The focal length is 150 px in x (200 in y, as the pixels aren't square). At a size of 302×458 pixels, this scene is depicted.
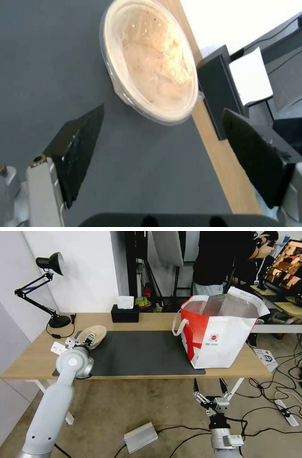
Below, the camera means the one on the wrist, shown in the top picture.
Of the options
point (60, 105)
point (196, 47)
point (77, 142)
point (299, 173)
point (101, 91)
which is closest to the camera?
point (299, 173)

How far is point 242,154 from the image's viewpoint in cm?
9.9

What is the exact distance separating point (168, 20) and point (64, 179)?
256mm

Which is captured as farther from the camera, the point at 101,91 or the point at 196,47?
the point at 196,47

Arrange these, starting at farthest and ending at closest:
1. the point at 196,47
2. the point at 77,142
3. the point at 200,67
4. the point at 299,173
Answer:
the point at 196,47, the point at 200,67, the point at 77,142, the point at 299,173

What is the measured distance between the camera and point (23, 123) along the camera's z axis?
0.148 meters

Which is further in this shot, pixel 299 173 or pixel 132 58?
pixel 132 58

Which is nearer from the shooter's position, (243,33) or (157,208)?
(157,208)

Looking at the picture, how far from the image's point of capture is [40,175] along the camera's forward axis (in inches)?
2.68

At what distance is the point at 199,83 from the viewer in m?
0.467

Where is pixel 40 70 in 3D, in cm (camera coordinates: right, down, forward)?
(-12.2, -3.6, 16.9)

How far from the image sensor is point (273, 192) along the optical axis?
0.078m

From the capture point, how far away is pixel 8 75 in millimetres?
147

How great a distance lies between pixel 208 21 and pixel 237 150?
1.731 feet

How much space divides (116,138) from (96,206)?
71 millimetres

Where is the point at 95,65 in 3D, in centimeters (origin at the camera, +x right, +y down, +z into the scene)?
(-8.0, -5.3, 22.2)

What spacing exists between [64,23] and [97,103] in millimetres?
90

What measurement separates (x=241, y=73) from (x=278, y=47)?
0.245 meters

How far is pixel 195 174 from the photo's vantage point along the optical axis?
1.145ft

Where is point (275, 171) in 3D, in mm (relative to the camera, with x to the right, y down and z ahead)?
(63, 22, 77)

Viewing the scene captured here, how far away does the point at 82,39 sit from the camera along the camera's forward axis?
0.706 ft

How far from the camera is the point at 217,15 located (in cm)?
51.8

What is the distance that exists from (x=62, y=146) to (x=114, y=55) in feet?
0.343
